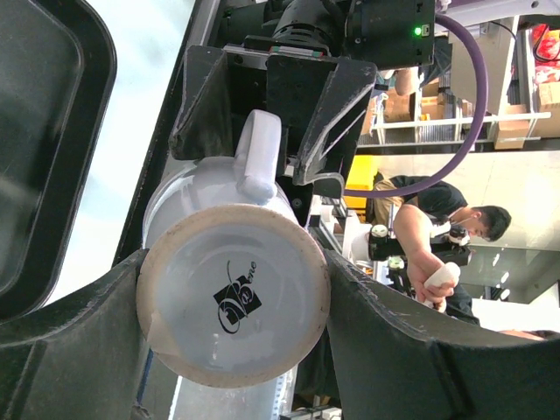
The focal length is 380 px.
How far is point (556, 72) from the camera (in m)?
3.54
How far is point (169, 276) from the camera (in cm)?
12.3
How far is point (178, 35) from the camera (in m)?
0.42
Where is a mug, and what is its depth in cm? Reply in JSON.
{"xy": [233, 283], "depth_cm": 12.5}
